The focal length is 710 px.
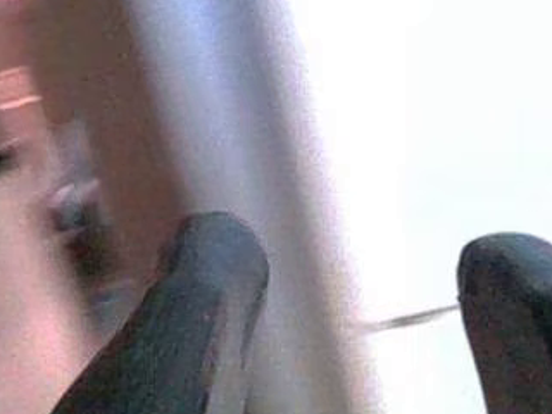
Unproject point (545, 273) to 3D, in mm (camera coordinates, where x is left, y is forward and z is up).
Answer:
(-31, 80, -8)

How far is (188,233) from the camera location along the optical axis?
0.311ft

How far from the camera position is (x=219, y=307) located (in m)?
0.07

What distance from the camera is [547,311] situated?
7.3 centimetres

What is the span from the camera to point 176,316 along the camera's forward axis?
73 mm

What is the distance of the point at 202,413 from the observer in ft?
0.21

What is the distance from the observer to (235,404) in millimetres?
76

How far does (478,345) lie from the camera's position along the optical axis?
0.10 metres

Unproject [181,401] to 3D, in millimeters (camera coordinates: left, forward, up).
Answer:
(8, 64, -18)

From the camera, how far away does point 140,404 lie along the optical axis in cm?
6.4

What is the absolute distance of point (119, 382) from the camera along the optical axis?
66 millimetres
